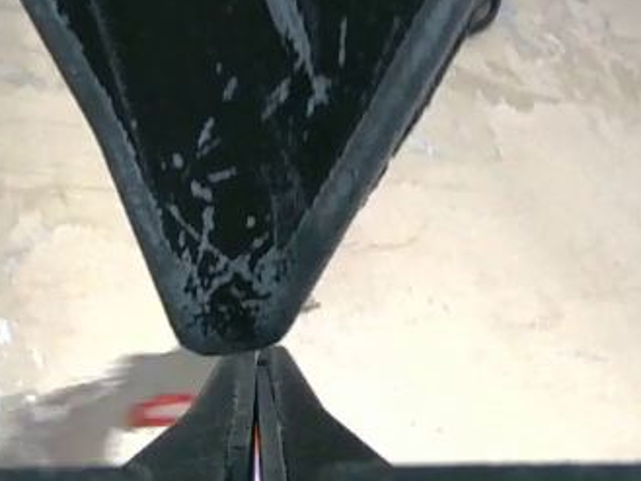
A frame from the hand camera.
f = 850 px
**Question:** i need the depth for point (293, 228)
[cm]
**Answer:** 8.7 cm

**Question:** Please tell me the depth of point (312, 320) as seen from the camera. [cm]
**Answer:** 40.0 cm

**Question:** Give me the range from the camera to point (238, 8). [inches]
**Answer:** 3.1 in

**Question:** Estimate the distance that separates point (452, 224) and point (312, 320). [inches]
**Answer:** 4.0 in

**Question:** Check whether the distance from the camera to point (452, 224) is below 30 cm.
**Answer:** No

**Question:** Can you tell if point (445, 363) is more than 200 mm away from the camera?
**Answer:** Yes

